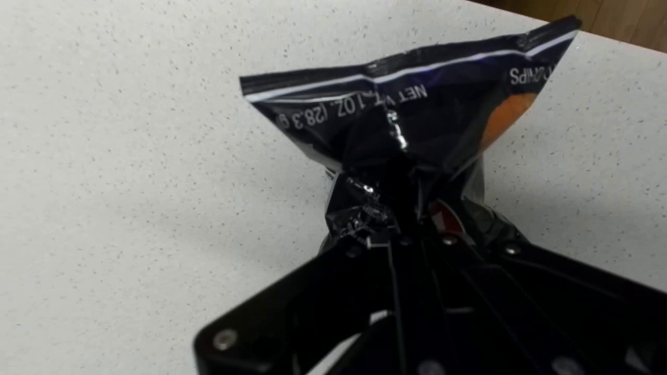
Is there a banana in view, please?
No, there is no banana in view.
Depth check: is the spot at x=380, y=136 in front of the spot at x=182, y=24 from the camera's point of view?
Yes.
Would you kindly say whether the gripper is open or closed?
The gripper is closed around the packet.
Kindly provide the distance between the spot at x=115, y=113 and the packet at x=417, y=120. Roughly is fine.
My estimate is 34 centimeters.
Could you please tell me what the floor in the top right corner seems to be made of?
Wood or wood-look flooring
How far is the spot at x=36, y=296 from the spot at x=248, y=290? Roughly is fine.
I'd say 25 centimeters.
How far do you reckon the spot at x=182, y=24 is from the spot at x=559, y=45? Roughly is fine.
About 31 centimeters apart.
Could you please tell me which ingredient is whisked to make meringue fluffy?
Egg whites
